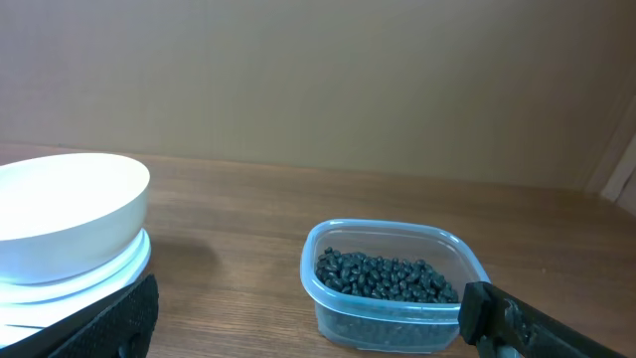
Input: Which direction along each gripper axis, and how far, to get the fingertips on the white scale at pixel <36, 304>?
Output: Shift 23.9 cm to the left, 14.0 cm down and 13.0 cm forward.
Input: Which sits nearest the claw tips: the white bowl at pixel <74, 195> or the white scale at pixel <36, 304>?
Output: The white scale is closer.
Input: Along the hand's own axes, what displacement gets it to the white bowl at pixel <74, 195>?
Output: In the tool frame, the offset from the fingertips to the white bowl at pixel <74, 195> is 27.7 cm to the left, 9.8 cm down and 25.0 cm forward.
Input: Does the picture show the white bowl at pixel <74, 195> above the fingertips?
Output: Yes.
